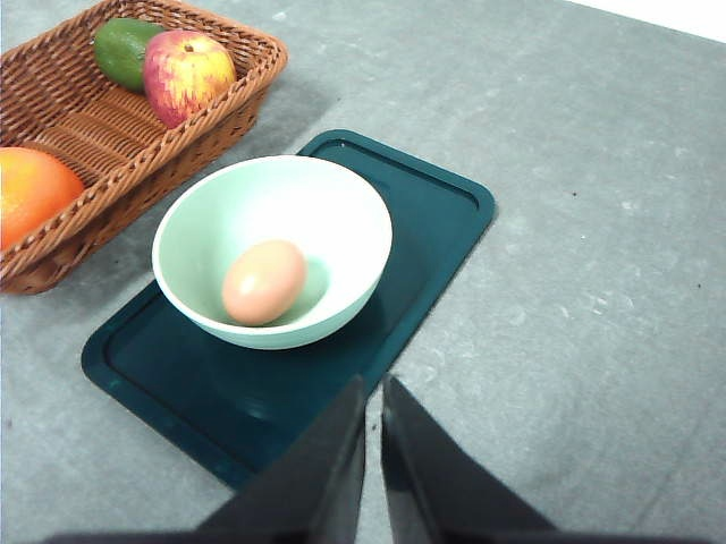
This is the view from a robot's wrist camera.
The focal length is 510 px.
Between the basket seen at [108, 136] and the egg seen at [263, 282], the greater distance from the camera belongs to the basket.
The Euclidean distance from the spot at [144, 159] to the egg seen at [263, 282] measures 4.6 inches.
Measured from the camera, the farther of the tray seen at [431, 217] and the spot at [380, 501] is the tray seen at [431, 217].
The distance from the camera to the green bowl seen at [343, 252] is 13.1 inches.
